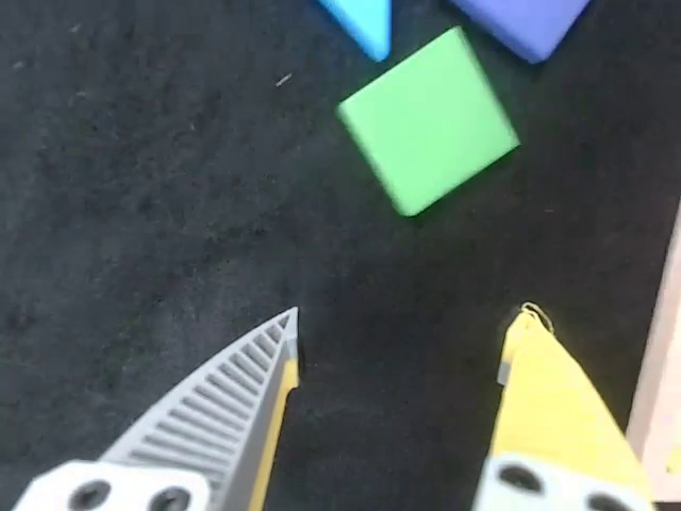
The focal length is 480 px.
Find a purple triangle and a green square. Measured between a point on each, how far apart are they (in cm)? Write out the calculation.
Purple triangle: pixel (527, 21), depth ≈ 12.3 cm
Green square: pixel (428, 119), depth ≈ 12.5 cm
Gap across the image ≈ 3.4 cm
Depth gap = 12.5 - 12.3 = 0.2 cm
Distance = √(gap across the image² + depth gap²) = √(3.4² + 0.2²) = 3.4 cm
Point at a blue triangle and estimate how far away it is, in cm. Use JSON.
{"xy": [356, 19], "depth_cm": 11.9}
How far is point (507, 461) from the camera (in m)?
0.07
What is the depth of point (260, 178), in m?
0.13
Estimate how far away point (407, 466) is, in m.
0.15
